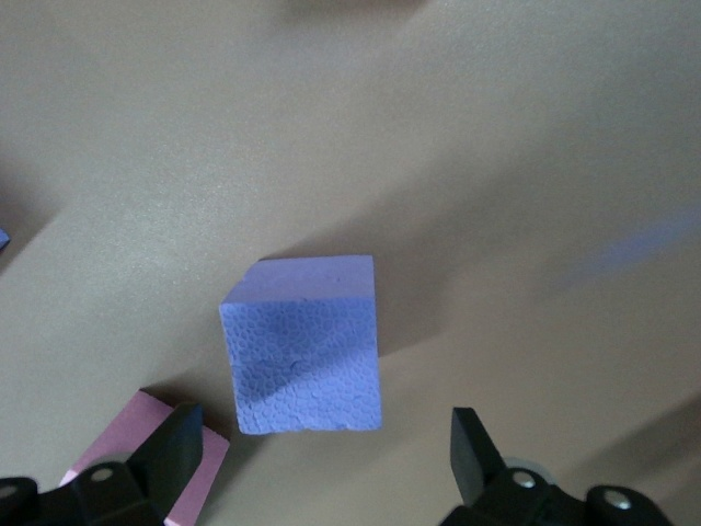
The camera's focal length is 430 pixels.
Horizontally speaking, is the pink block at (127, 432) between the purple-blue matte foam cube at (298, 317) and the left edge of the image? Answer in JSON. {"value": "yes"}
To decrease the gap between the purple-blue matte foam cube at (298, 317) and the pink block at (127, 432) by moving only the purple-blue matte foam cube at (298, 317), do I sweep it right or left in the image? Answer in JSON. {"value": "left"}
